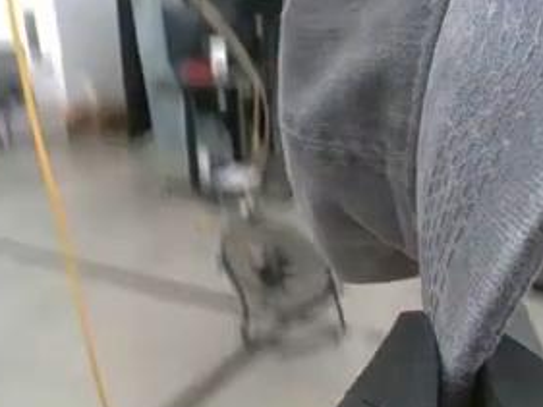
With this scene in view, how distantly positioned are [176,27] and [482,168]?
16.131 ft

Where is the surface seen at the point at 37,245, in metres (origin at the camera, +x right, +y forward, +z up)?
(-1.450, 4.260, -0.277)

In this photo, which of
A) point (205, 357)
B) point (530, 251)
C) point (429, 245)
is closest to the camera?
point (530, 251)

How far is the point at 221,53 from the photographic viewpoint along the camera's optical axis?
475.4 cm

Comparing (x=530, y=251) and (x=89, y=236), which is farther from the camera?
(x=89, y=236)

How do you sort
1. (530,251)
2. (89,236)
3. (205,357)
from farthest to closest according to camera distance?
(89,236), (205,357), (530,251)

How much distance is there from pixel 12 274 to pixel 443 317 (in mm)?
4039

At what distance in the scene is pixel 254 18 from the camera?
5.07 metres

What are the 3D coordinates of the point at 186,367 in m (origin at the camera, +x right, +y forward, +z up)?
(-0.349, 2.741, -0.703)

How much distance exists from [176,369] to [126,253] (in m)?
1.46

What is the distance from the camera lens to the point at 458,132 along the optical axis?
9.6cm

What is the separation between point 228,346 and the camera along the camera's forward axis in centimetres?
289.8

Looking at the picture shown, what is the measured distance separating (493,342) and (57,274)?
3.94 metres

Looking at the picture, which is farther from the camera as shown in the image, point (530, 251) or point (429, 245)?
point (429, 245)

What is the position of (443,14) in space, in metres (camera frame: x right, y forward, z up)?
(0.030, 0.107, 0.033)

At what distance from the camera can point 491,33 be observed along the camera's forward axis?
3.72 inches

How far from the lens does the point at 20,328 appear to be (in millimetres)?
3178

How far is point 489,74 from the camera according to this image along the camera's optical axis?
0.305 feet

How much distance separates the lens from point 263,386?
2.56 meters

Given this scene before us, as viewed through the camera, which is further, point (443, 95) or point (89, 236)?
point (89, 236)

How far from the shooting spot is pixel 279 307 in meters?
2.88

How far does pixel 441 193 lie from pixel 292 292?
2788mm
